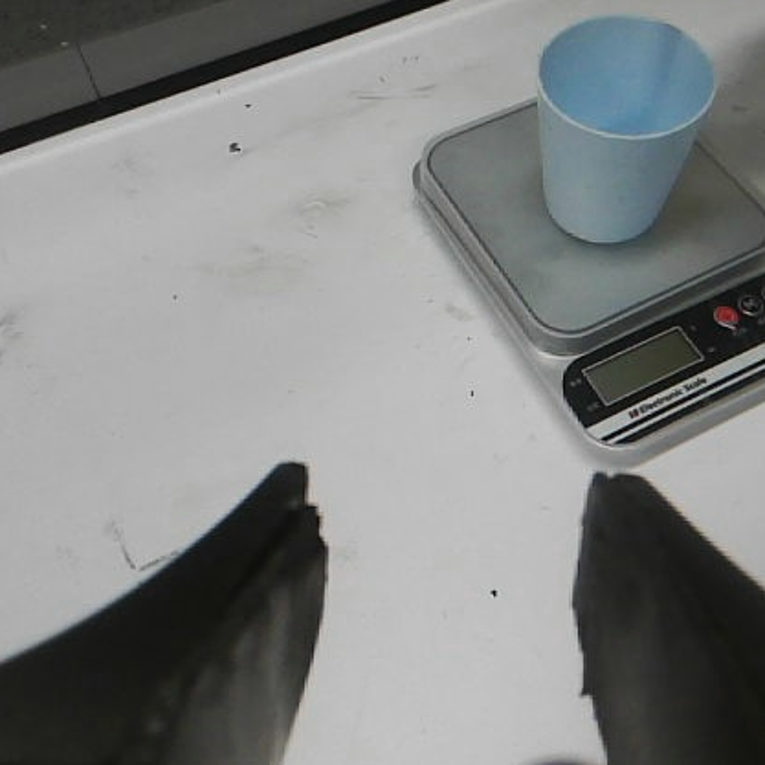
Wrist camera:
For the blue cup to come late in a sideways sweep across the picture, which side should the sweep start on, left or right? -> left
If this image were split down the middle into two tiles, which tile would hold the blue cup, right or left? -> right
